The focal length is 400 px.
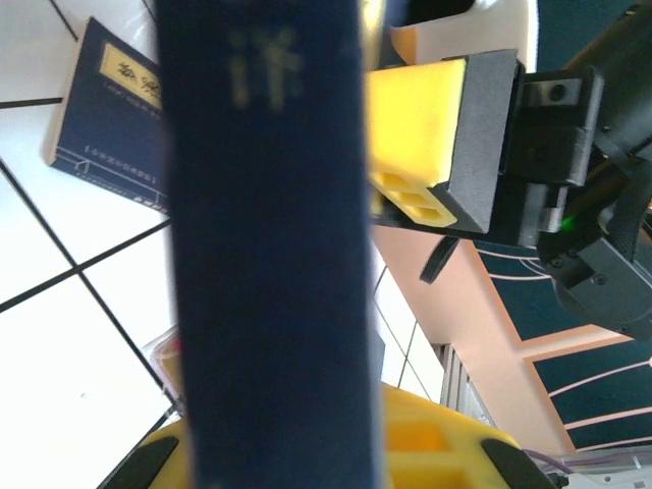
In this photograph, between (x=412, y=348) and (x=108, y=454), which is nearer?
(x=108, y=454)

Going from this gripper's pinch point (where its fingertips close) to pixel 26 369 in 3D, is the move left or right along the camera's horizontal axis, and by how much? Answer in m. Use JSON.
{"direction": "left", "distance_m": 0.144}

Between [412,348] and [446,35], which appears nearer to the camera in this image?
[446,35]

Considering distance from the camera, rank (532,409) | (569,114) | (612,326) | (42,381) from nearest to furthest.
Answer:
(569,114) → (42,381) → (612,326) → (532,409)

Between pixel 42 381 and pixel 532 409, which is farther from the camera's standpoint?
pixel 532 409

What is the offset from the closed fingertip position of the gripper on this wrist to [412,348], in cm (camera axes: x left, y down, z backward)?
(-12.2, 11.0, -47.4)

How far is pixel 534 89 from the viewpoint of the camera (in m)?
0.148

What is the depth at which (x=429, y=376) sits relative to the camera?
0.582 meters

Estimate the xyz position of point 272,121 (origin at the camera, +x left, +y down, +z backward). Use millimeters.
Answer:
(5, -12, -40)

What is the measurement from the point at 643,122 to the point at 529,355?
1.882ft

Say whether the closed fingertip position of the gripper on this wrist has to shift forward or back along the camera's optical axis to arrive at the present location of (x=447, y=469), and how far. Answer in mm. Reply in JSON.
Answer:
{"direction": "back", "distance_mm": 36}

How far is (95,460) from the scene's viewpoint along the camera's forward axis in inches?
7.90

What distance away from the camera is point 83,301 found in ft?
0.736

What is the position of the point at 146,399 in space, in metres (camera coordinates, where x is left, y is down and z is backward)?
(0.104, 0.089, -0.233)

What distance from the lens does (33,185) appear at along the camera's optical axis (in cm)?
22.5

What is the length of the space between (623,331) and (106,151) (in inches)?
13.26

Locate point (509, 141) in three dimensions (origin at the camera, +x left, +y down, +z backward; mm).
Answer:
(-69, -39, -148)

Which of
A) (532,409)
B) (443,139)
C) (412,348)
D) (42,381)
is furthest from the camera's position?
(532,409)

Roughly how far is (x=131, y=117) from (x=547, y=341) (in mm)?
663

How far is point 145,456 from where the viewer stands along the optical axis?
0.197 ft

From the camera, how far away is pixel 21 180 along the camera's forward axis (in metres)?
0.221

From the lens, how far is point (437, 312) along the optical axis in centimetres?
68.9

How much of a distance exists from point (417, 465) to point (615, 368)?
73.3cm

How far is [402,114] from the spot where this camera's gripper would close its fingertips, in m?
0.073

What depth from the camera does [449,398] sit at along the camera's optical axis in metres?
0.606

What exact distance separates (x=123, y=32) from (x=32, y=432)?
0.299 m
